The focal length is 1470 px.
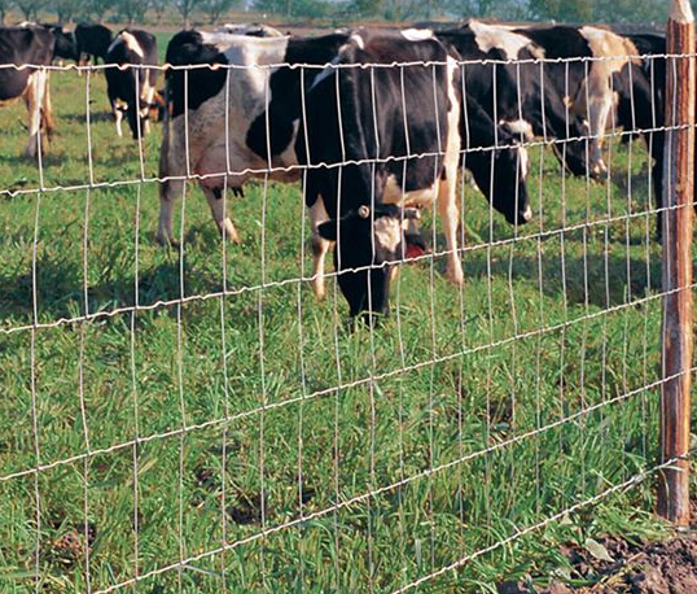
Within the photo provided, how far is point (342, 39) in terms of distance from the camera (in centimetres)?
930

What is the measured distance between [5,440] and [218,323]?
5.79ft

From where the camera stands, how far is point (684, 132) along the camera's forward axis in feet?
17.3

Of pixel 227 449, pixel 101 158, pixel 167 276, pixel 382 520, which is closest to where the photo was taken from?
pixel 382 520

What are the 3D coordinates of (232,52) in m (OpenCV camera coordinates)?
(-0.77, -1.62, 9.80)

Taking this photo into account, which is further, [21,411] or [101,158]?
[101,158]

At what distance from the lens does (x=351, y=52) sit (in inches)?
348

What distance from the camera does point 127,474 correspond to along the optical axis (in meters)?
5.08

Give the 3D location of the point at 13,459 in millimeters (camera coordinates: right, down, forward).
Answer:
(-1195, 580, 5214)

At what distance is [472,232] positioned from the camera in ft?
35.5

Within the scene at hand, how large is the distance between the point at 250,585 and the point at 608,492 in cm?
155

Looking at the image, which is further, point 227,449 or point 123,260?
point 123,260

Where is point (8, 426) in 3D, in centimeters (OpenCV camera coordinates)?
(-128, 49, 552)

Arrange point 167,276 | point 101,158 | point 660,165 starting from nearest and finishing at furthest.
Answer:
point 167,276 < point 660,165 < point 101,158

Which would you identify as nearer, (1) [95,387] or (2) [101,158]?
(1) [95,387]

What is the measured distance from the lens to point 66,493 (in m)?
4.88

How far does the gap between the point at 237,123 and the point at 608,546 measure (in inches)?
197

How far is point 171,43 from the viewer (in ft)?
35.1

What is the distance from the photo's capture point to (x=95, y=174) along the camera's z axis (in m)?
14.1

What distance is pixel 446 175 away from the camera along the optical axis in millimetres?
9958

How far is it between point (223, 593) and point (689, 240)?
92.4 inches

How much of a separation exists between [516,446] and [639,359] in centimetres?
153

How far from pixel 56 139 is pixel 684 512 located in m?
13.5
